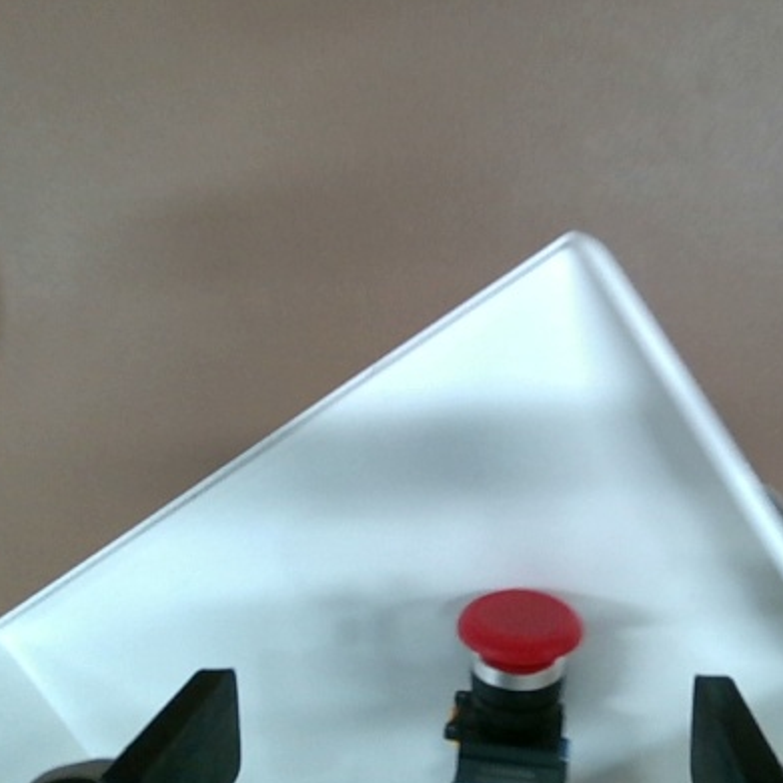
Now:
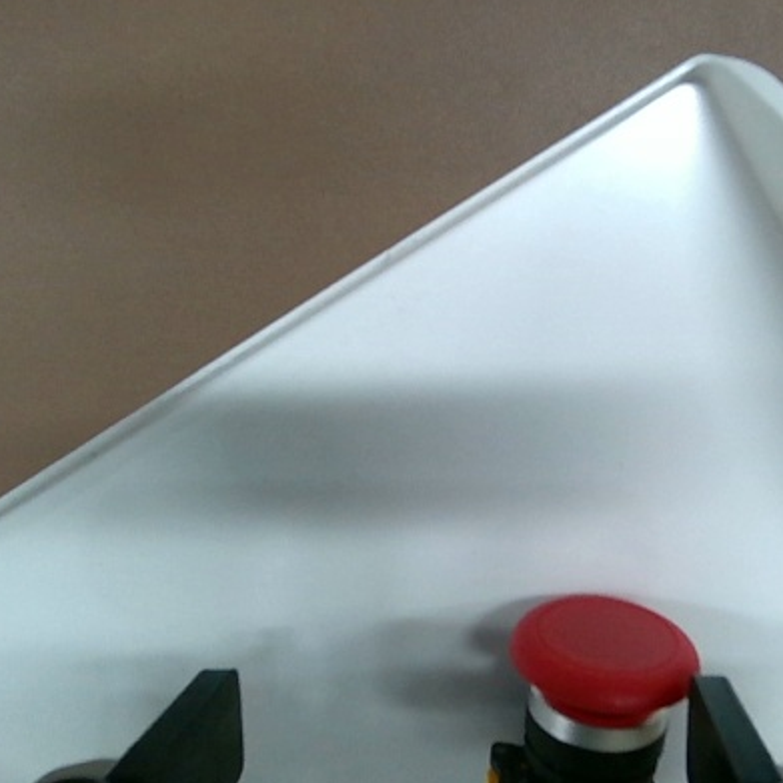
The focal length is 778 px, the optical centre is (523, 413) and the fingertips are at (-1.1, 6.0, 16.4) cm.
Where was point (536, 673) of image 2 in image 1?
[473, 641]
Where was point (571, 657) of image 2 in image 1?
[497, 630]
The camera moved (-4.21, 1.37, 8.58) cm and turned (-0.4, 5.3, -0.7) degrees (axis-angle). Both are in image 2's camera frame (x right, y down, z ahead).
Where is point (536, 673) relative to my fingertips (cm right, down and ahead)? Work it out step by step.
Same point in image 1: (473, 641)
Lens distortion: small
With the camera's turn undone = (473, 641) rotated by (0.4, -5.3, 0.7) degrees = (397, 636)
Disparity in x = 397 - 536 = -139 px
Pixels from centre = 397 - 523 = -126 px
Depth = (focal length × move right - pixels from centre × move ahead) / disparity = (778 × (-4.21) - (-126) × 8.58) / (-139) = (-3275.38 - (-1081.08)) / (-139) = -2194.3 / (-139) = 15.8 cm
Right of the camera = (x - centre x) × depth / focal length = (536 - 523) × 15.8 / 778 = 0.3 cm
Down from the camera = (y - centre y) × depth / focal length = (673 - 413) × 15.8 / 778 = 5.3 cm
From the fingertips = (right, down, depth) - fingertips = (0.3, 5.3, 15.8) - (-1.1, 6.0, 16.4) = (1.4, -0.7, -0.6) cm
Would the fingertips close on that exact spot? yes
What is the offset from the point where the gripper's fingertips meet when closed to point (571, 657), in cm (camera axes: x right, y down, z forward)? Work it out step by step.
Same point in image 1: (497, 630)
Lens distortion: small
With the camera's turn undone = (497, 630) rotated by (0.4, -5.3, 0.7) degrees = (422, 625)
Disparity in x = 422 - 571 = -149 px
Pixels from centre = 422 - 523 = -101 px
Depth = (focal length × move right - pixels from centre × move ahead) / disparity = (778 × (-4.21) - (-101) × 8.58) / (-149) = (-3275.38 - (-866.58)) / (-149) = -2408.8 / (-149) = 16.2 cm
Right of the camera = (x - centre x) × depth / focal length = (571 - 523) × 16.2 / 778 = 1.0 cm
Down from the camera = (y - centre y) × depth / focal length = (657 - 413) × 16.2 / 778 = 5.1 cm
From the fingertips = (right, down, depth) - fingertips = (1.0, 5.1, 16.2) - (-1.1, 6.0, 16.4) = (2.1, -0.9, -0.2) cm
Would the fingertips close on that exact spot? maybe
